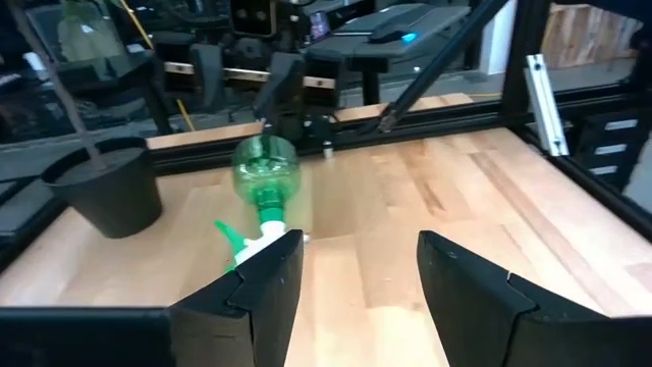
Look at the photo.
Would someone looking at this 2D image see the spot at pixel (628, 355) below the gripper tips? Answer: Yes.
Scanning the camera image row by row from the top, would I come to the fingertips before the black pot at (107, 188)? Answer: No.
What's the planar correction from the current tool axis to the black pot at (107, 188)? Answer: To line the gripper up with the black pot at (107, 188) in its own frame, it should move 26.7cm left and 7.5cm down.
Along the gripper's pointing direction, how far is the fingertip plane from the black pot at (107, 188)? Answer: Depth-wise, along the approach, the black pot at (107, 188) lies in front of the fingers by 25.7cm.
